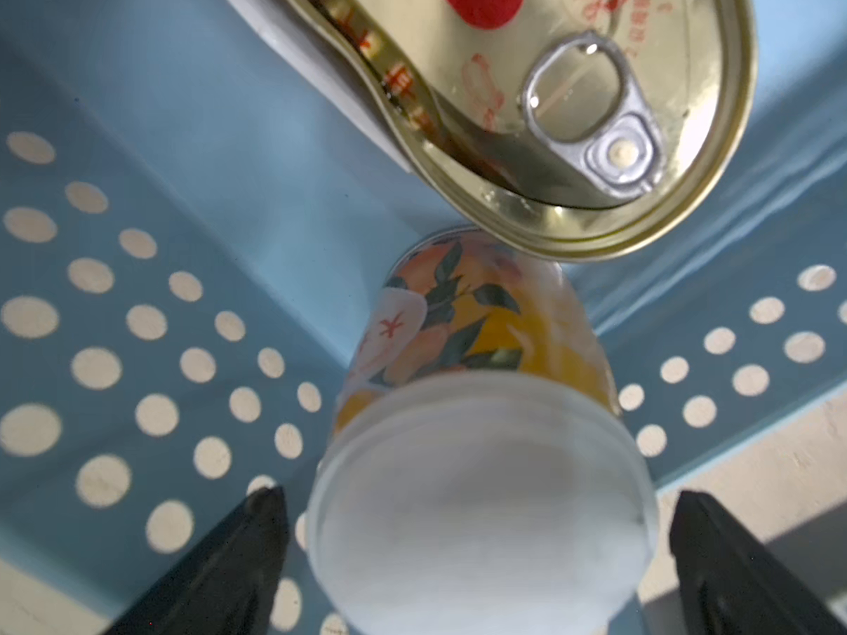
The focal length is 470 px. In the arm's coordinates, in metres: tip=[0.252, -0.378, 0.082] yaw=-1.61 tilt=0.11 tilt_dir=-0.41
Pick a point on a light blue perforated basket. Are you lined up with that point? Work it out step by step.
Light blue perforated basket: pixel (50, 247)
Where the gripper would land: (486, 515)
Error right in the image ≈ -0.087 m
Error up in the image ≈ 0.048 m
Image right, in the arm's axes = (cos(yaw), sin(yaw)) = (cos(-1.61), sin(-1.61)) = (-0.039, -0.999)
Image up, in the arm's axes = (-sin(yaw), cos(yaw)) = (0.999, -0.039)
Move = error right * image right + error up * image up = -0.087 * (-0.039, -0.999) + 0.048 * (0.999, -0.039) = (0.051, 0.085) m
Goal = tip + move = (0.252, -0.378) + (0.051, 0.085) = (0.303, -0.293) m
Distance to move = sqrt(0.051^2 + 0.085^2) = 0.099 m
Lined up (within 0.02 m)? 0.099 >= 0.02, so no
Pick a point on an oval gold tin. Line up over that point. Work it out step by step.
Oval gold tin: pixel (525, 22)
Where the gripper would land: (486, 515)
Error right in the image ≈ 0.008 m
Error up in the image ≈ 0.086 m
Image right, in the arm's axes = (cos(yaw), sin(yaw)) = (cos(-1.61), sin(-1.61)) = (-0.039, -0.999)
Image up, in the arm's axes = (-sin(yaw), cos(yaw)) = (0.999, -0.039)
Move = error right * image right + error up * image up = 0.008 * (-0.039, -0.999) + 0.086 * (0.999, -0.039) = (0.086, -0.011) m
Goal = tip + move = (0.252, -0.378) + (0.086, -0.011) = (0.338, -0.389) m
Distance to move = sqrt(0.086^2 + (-0.011)^2) = 0.087 m
Lined up to begin with (within 0.02 m)? 0.087 >= 0.02, so no
